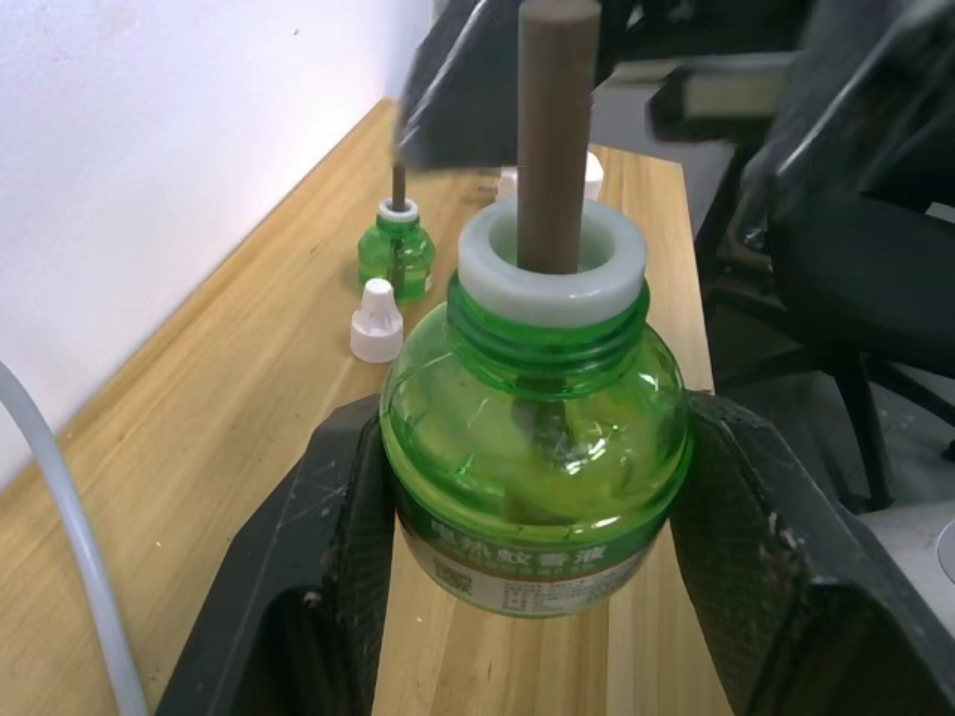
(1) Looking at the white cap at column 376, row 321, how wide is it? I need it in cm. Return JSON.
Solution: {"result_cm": 2.5}
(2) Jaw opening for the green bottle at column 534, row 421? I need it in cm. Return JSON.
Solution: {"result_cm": 4.0}
